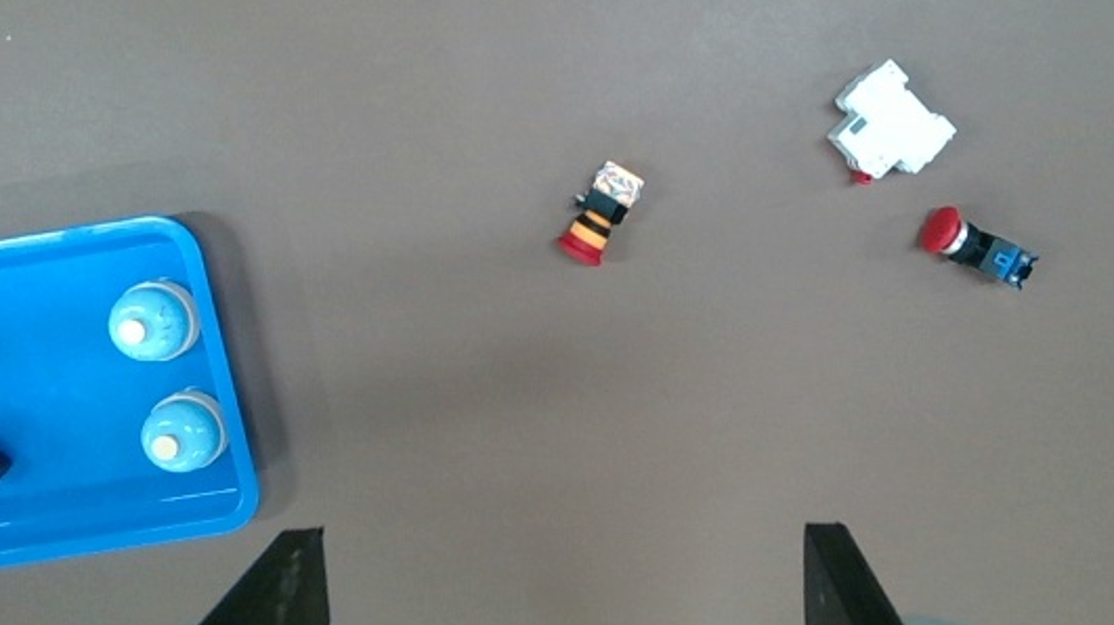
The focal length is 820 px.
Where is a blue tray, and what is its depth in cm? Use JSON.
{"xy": [43, 386], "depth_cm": 66.6}
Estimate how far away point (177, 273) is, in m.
0.648
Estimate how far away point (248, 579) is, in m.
0.128
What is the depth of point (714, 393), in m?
0.658
